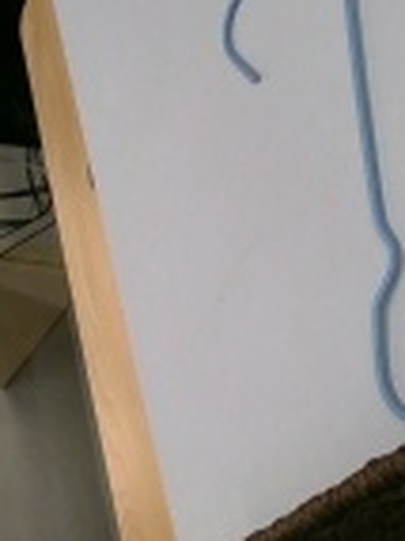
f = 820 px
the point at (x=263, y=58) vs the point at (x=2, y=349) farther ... The point at (x=2, y=349).
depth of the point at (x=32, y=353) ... 210.9 centimeters.
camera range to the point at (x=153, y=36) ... 54.4 centimeters.
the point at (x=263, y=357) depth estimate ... 40.9 centimeters.
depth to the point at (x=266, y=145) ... 42.6 centimeters.
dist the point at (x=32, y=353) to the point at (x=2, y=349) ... 7.4 centimeters.
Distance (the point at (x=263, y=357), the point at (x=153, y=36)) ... 24.4 centimeters.
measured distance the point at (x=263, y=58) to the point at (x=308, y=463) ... 21.3 centimeters.
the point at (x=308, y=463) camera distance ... 37.2 centimeters.
